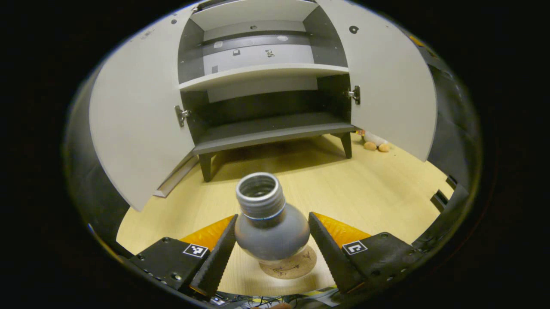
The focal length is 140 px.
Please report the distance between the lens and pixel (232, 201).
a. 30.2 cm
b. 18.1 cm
a. 30.2 cm
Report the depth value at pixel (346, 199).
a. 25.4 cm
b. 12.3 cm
a. 25.4 cm
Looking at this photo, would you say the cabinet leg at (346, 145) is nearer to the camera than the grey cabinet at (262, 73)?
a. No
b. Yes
a. No
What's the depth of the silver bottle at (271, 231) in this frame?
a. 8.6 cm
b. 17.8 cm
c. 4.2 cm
a. 8.6 cm
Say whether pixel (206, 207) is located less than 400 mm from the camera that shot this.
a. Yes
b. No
a. Yes
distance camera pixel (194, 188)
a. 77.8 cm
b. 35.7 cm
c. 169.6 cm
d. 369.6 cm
b. 35.7 cm
